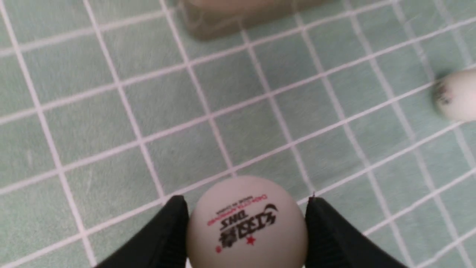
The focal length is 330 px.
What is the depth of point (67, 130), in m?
0.194
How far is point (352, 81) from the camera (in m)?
0.255
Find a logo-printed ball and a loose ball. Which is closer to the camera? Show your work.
Logo-printed ball: at (247, 223), depth ≈ 9.6 cm
Loose ball: at (456, 96), depth ≈ 25.8 cm
Compare the depths: 9.6 < 25.8
Answer: logo-printed ball
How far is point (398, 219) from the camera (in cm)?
24.3
